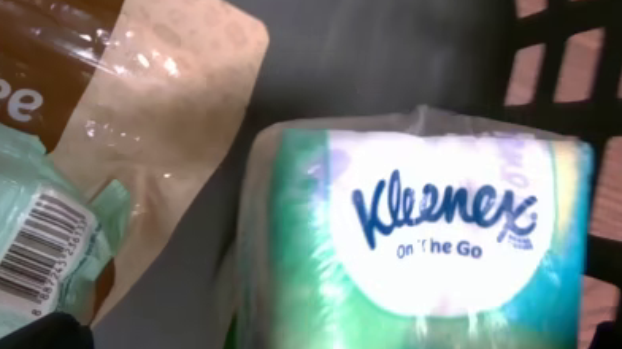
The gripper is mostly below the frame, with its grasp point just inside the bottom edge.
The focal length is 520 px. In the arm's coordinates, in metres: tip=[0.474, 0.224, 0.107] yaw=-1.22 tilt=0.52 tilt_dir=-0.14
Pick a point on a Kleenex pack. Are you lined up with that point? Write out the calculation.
Kleenex pack: pixel (413, 226)
Spot straight below the gripper: (329, 344)
Error right in the image ≈ 0.003 m
Error up in the image ≈ 0.026 m
Image right, in the arm's axes = (cos(yaw), sin(yaw)) = (cos(-1.22), sin(-1.22)) = (0.344, -0.939)
Image up, in the arm's axes = (-sin(yaw), cos(yaw)) = (0.939, 0.344)
Move = error right × image right + error up × image up = 0.003 × (0.344, -0.939) + 0.026 × (0.939, 0.344) = (0.025, 0.006) m
New position = tip + move = (0.474, 0.224) + (0.025, 0.006) = (0.499, 0.230) m
Distance to move = √(0.025² + 0.006²) = 0.026 m
Lined up (within 0.02 m)? 0.026 ≥ 0.02, so no
